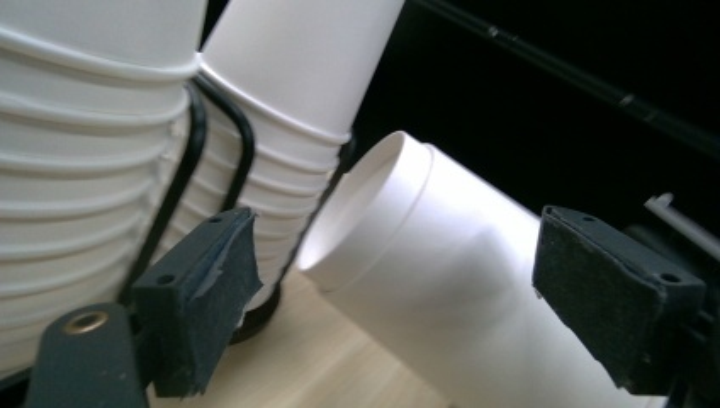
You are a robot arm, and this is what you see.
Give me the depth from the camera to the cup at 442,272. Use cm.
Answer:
10.9 cm
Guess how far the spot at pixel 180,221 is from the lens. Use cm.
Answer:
18.0 cm
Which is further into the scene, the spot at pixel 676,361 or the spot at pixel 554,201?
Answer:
the spot at pixel 554,201
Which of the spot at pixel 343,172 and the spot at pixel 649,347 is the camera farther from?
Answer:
the spot at pixel 343,172
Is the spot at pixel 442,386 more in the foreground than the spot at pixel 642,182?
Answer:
yep
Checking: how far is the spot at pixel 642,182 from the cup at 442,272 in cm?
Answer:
114.5 cm
